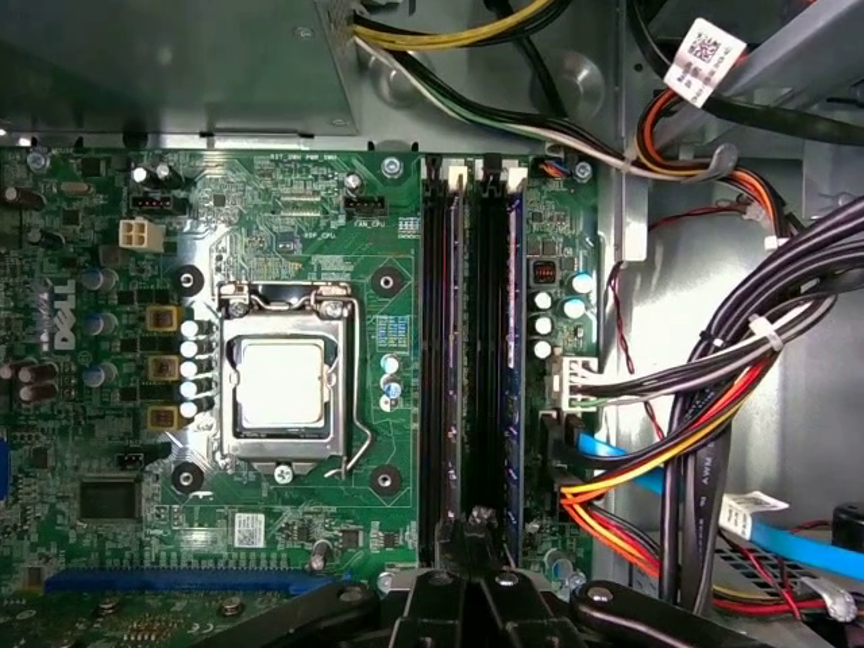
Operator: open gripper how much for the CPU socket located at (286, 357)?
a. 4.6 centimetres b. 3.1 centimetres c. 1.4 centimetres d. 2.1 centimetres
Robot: a
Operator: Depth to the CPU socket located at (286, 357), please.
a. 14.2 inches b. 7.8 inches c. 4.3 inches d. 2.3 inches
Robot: b
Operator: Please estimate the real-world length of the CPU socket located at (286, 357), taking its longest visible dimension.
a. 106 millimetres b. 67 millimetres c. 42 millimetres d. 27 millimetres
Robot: b
